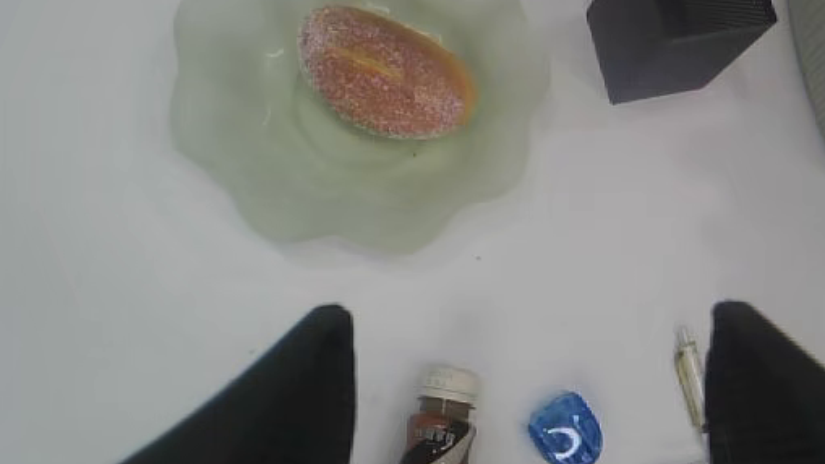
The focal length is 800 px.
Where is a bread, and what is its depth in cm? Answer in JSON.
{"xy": [381, 75], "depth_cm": 45.9}
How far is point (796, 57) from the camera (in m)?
0.584
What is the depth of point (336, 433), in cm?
10.7
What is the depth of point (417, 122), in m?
0.473
